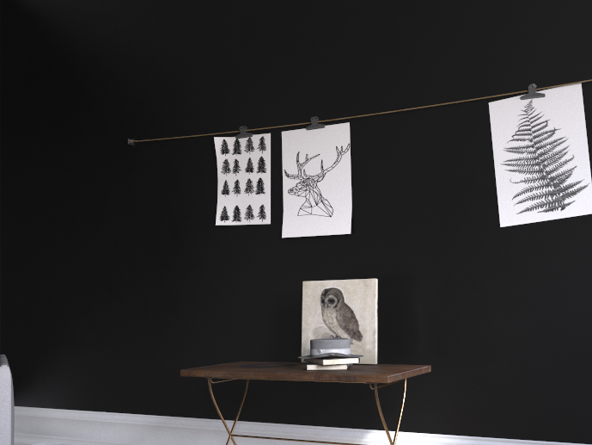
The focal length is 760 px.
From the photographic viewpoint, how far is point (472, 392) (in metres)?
3.92

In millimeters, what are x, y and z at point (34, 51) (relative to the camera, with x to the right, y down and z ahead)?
(-1950, -1275, 5766)

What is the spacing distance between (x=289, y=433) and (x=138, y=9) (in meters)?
3.00

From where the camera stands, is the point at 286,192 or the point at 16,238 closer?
the point at 286,192

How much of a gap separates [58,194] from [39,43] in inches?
45.6

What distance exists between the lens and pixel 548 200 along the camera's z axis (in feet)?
12.5

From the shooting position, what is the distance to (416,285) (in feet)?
13.5

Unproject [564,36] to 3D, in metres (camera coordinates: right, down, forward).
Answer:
(1.34, -0.93, 3.84)

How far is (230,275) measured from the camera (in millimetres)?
4737

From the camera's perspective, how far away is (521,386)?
12.5 feet

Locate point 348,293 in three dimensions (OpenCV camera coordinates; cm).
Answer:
(28, 37, 400)

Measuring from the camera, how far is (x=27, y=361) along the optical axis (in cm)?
557

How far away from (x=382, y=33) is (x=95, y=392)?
304cm

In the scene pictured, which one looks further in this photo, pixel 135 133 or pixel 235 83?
pixel 135 133

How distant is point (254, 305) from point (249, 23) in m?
1.75

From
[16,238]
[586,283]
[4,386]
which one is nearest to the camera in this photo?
[4,386]

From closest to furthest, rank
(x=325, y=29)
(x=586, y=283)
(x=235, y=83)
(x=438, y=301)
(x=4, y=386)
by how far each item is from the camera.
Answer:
(x=4, y=386) < (x=586, y=283) < (x=438, y=301) < (x=325, y=29) < (x=235, y=83)

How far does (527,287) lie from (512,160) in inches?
25.8

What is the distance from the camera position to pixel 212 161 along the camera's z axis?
16.0 feet

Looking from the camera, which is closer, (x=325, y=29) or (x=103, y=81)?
(x=325, y=29)

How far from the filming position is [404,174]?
421 centimetres

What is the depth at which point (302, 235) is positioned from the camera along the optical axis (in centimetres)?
447

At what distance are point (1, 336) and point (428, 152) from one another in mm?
3555
